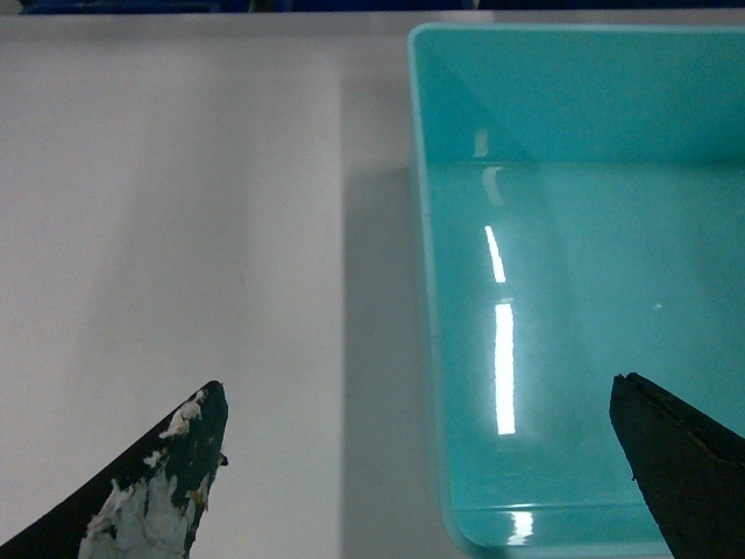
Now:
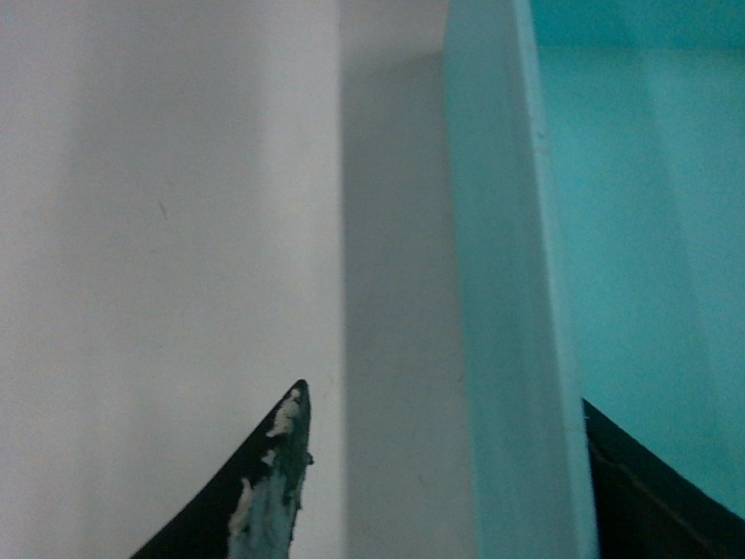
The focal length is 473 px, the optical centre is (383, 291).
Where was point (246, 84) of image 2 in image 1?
[282, 188]
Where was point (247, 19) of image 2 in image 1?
[283, 147]
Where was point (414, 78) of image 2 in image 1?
[392, 180]
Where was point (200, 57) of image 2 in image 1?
[253, 172]
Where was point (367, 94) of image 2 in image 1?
[361, 192]
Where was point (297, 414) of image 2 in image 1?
on the gripper
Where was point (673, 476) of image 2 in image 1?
on the gripper
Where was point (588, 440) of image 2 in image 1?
on the gripper
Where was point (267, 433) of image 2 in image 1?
on the gripper
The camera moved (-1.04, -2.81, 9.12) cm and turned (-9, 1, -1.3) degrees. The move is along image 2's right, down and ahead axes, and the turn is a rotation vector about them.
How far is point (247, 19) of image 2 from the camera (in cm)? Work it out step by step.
Same point in image 1: (283, 147)
Lens distortion: small
Corrected for the turn = (283, 147) rotated by (9, -1, 1.3) degrees = (272, 58)
Parallax in y = 58 - 19 = 39 px
Pixels from centre = 58 - 291 = -233 px
Depth = (focal length * move down - pixels from centre * move ahead) / parallax = (473 * (-2.81) - (-233) * 9.12) / 39 = (-1329.13 - (-2124.96)) / 39 = 795.83 / 39 = 20.4 cm
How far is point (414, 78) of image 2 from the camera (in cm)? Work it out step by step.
Same point in image 1: (392, 180)
Lens distortion: small
Corrected for the turn = (392, 180) rotated by (9, -1, 1.3) degrees = (387, 98)
Parallax in x = 387 - 414 = -27 px
Pixels from centre = 387 - 383 = 4 px
Depth = (focal length * move right - pixels from centre * move ahead) / parallax = (473 * (-1.04) - 4 * 9.12) / (-27) = (-491.92 - 36.48) / (-27) = -528.4 / (-27) = 19.6 cm
